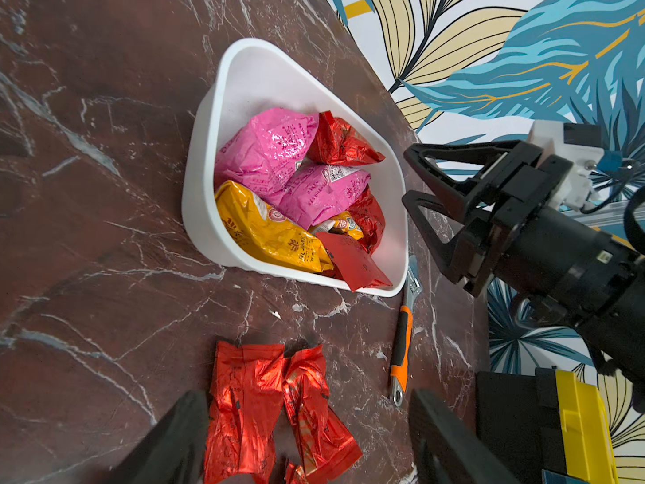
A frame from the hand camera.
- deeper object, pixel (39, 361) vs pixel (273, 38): pixel (273, 38)
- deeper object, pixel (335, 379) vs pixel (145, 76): pixel (335, 379)
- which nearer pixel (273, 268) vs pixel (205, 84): pixel (273, 268)
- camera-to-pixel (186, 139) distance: 228 mm
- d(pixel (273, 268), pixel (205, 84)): 167 mm
